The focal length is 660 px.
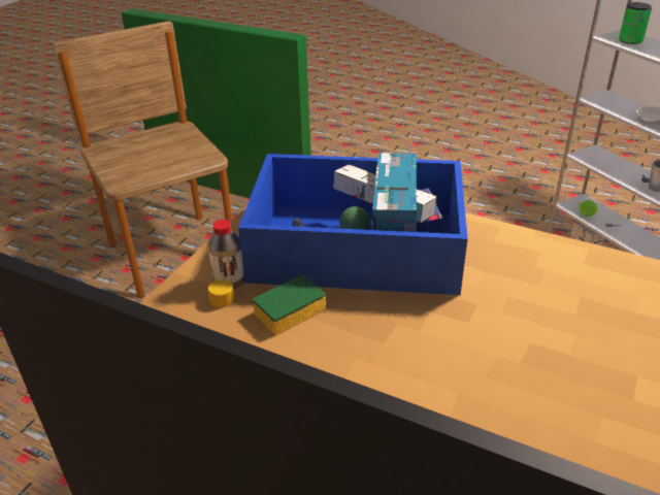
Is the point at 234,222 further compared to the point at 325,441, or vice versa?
the point at 234,222

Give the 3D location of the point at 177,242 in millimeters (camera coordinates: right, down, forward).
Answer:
(-633, -19, 2751)

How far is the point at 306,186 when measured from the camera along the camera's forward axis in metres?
1.34

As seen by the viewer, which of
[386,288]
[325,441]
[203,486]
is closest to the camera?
[325,441]

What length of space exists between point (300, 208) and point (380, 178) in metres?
0.25

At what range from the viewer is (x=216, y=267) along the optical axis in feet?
3.75

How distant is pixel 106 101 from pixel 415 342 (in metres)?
1.80

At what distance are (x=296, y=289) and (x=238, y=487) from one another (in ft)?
1.20

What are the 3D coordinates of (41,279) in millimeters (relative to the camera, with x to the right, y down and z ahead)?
(-341, 38, 782)

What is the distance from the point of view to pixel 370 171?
4.276 ft

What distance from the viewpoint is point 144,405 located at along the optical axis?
0.83 m

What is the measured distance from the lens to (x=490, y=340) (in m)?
1.05

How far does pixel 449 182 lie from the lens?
1297mm

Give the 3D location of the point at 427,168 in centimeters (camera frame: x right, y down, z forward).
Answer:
(18.9, -15.3, 128.5)

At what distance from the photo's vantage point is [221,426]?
2.526 ft

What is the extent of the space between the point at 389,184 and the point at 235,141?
181.6 centimetres

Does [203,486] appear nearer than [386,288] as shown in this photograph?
Yes

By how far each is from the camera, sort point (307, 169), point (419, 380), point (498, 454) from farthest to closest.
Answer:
point (307, 169), point (419, 380), point (498, 454)

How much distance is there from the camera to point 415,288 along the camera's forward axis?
3.759ft

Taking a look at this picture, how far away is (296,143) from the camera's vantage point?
2.72 m

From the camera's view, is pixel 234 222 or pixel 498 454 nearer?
pixel 498 454

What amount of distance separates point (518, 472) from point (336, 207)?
2.781ft

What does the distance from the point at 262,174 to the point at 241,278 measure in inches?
8.33
